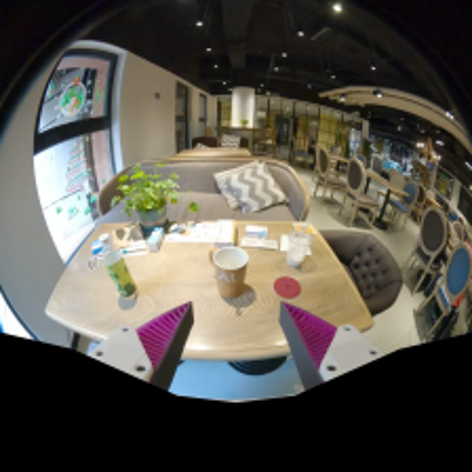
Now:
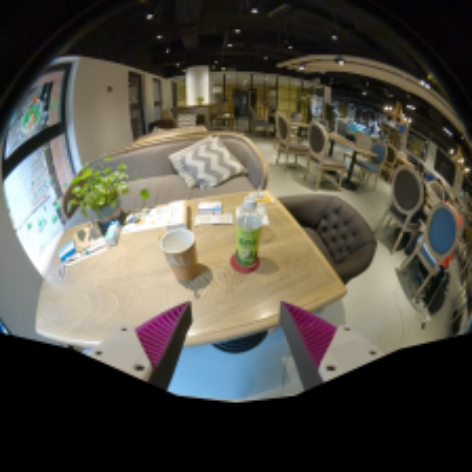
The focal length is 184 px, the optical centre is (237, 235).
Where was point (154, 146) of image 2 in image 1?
[200, 162]
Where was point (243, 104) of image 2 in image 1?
[284, 131]
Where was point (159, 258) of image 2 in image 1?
[203, 271]
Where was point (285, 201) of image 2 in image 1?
[325, 234]
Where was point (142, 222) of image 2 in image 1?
[187, 234]
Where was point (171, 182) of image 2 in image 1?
[214, 200]
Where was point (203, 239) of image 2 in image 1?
[248, 260]
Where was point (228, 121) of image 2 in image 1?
[270, 147]
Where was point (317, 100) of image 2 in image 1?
[355, 133]
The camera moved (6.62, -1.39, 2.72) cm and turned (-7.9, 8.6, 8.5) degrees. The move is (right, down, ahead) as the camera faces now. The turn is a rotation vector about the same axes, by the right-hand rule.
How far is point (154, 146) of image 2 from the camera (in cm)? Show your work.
In image 1: (200, 162)
Lens distortion: too large to triangulate
Estimated depth: about 139.8 cm
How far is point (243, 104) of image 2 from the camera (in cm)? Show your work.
In image 1: (284, 131)
Lens distortion: too large to triangulate
Estimated depth: about 499.4 cm
